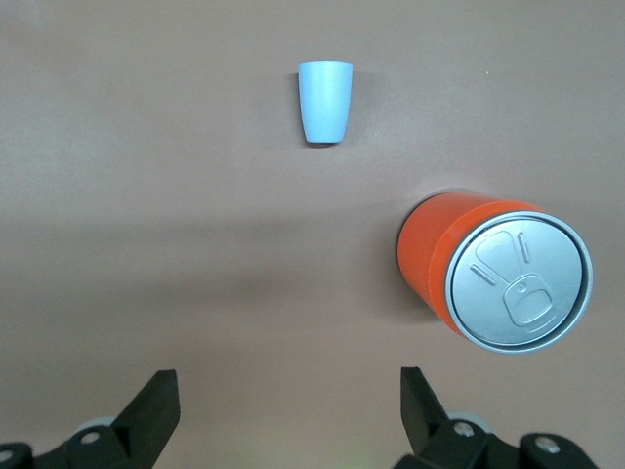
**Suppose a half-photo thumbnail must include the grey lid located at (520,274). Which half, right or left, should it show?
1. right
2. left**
1. right

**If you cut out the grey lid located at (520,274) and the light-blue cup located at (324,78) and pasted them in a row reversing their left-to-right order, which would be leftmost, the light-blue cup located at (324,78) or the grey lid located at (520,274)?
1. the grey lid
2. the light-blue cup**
1. the grey lid

